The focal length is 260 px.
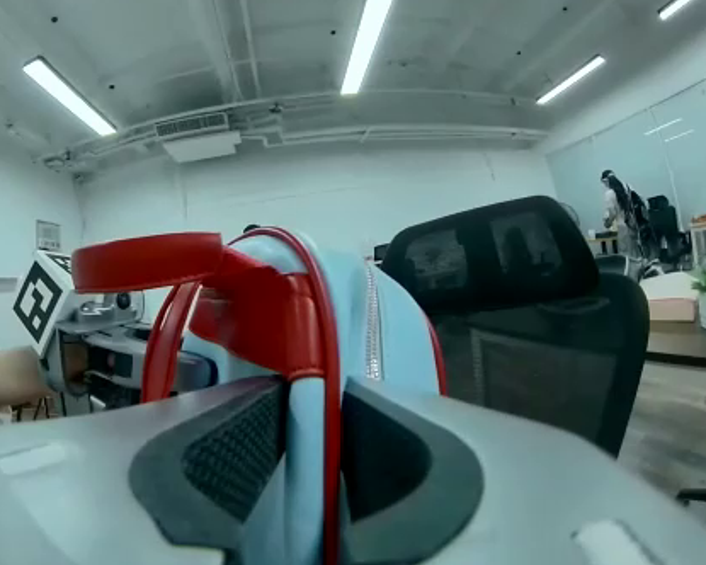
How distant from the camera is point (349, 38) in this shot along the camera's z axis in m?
2.288

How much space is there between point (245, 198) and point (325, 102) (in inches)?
69.05

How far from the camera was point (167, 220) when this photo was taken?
2941mm

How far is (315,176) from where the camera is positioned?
11.273ft

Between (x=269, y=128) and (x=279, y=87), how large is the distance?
2.537 ft

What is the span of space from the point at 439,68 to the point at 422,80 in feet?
1.155

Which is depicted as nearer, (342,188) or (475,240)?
(475,240)

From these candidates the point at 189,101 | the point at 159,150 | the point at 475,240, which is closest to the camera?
the point at 475,240

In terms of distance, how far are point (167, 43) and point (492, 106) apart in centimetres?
514.9

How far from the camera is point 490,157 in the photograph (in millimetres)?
4199

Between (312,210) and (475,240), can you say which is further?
(312,210)

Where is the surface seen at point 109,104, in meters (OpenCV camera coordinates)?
(-2.841, -2.072, 1.767)

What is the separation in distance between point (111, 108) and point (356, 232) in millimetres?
3697

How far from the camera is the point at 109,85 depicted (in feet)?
5.038

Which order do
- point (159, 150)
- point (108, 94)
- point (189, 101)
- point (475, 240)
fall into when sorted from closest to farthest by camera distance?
1. point (475, 240)
2. point (108, 94)
3. point (189, 101)
4. point (159, 150)

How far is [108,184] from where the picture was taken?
2606 millimetres

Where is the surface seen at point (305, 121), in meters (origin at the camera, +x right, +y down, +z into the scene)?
(-0.606, -2.218, 3.085)

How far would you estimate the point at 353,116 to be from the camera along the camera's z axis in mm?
3252

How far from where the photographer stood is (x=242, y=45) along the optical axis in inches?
73.98

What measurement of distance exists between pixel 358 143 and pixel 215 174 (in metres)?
2.181

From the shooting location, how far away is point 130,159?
2670 mm

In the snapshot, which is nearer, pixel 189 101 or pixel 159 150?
pixel 189 101

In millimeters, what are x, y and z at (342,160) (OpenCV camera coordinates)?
(-114, -1781, 3518)
